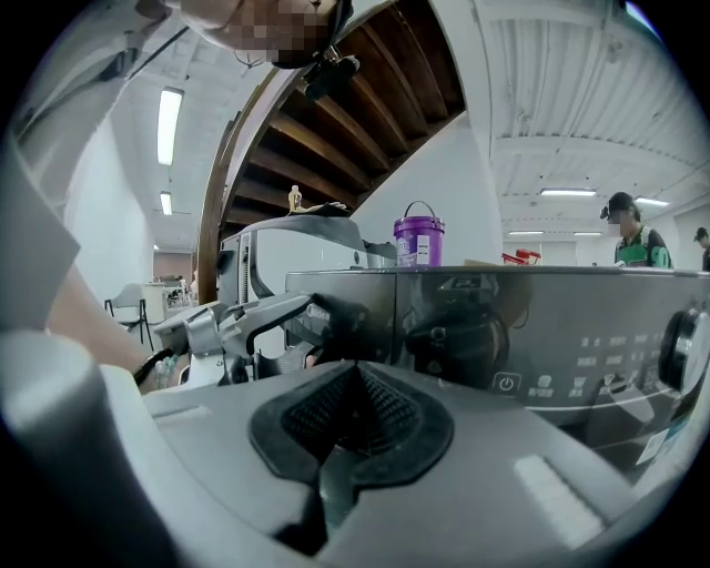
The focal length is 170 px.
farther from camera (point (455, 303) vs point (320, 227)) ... point (320, 227)
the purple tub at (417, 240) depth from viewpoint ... 465 mm
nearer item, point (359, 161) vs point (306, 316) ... point (306, 316)
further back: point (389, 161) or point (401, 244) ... point (389, 161)
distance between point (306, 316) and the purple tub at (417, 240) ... 385 mm
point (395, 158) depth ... 1504 mm
